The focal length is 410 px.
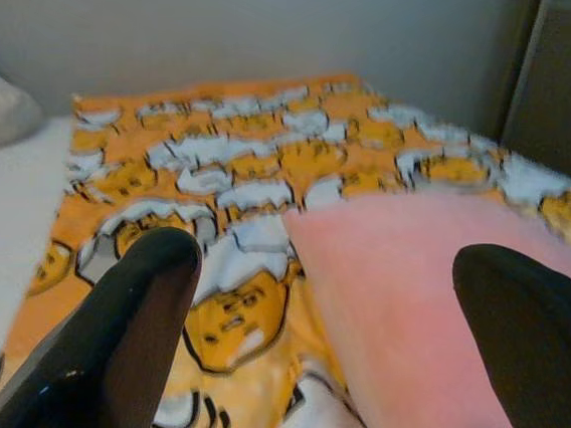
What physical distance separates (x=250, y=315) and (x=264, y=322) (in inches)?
0.74

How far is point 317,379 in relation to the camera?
322mm

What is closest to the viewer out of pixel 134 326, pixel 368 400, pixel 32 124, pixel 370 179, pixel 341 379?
pixel 134 326

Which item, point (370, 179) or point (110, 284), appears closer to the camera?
point (110, 284)

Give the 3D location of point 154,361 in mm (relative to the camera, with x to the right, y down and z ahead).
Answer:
(-25, 28, 77)

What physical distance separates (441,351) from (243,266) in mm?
313

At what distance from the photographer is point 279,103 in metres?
1.049

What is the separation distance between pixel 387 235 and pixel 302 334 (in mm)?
141

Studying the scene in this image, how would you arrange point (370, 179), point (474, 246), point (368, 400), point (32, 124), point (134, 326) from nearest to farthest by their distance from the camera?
point (134, 326), point (474, 246), point (368, 400), point (370, 179), point (32, 124)

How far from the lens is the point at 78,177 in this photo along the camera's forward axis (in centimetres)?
73.7

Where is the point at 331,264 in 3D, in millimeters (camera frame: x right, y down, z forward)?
(40, 45, 360)

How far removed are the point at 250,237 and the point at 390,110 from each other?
1.980 feet

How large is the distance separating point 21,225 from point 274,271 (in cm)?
41.2

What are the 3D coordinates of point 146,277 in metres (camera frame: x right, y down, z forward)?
(-0.026, 0.012, 0.077)

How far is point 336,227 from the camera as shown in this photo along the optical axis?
0.386m

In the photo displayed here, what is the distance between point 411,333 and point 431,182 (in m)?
0.493

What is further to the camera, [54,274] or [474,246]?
[54,274]

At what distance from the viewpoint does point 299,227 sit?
43.4 cm

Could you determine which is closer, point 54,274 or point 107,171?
point 54,274

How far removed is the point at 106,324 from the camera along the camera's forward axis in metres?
0.063

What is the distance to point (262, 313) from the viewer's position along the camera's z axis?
44.0 centimetres

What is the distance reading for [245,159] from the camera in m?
0.786

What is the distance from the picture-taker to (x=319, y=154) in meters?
0.799
